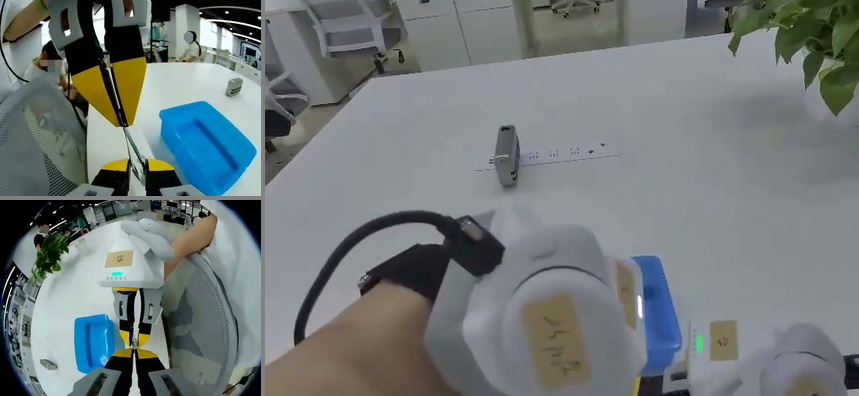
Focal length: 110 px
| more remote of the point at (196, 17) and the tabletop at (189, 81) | the point at (196, 17) |
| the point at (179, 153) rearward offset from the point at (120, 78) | 78 millimetres |
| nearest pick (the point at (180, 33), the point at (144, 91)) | the point at (144, 91) |
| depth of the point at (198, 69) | 624 millimetres |
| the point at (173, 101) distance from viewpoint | 313 millimetres |
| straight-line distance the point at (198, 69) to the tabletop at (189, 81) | 290 millimetres |
